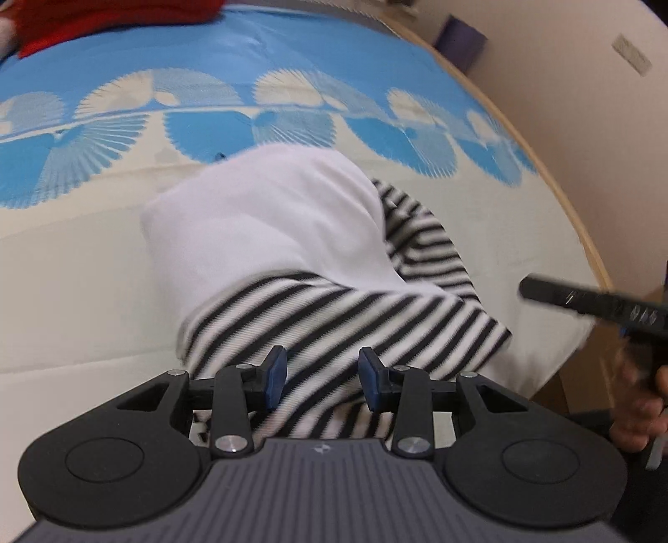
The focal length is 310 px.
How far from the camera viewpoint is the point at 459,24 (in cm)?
90.6

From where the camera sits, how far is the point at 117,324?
230 mm

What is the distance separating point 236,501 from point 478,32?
1.55 m

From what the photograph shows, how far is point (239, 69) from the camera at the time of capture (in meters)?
0.48

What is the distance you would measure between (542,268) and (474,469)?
0.62m

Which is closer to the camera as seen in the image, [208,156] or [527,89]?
[208,156]

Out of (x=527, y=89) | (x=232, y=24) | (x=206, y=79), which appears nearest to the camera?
(x=206, y=79)

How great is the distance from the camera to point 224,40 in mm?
524

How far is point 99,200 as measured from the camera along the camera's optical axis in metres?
0.27

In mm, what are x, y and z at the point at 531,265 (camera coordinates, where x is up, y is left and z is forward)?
(17, -383, 498)

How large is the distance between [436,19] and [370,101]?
981 millimetres

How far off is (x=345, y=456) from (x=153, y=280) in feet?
0.88

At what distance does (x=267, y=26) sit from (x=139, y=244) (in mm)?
731

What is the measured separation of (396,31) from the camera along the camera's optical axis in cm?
99.6

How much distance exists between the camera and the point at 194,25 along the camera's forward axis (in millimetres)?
531

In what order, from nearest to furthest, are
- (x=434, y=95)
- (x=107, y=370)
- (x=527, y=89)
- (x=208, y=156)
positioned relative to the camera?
1. (x=107, y=370)
2. (x=208, y=156)
3. (x=434, y=95)
4. (x=527, y=89)

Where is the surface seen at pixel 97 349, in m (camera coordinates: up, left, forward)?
(-0.066, 0.205, 0.212)

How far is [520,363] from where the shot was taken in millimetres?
376

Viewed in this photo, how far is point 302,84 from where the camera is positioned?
51.2cm

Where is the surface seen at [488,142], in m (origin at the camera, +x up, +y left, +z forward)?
(0.355, -0.426, 0.697)

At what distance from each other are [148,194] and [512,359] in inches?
20.24

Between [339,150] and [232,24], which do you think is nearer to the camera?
[339,150]

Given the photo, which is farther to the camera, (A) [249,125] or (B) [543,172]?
(B) [543,172]
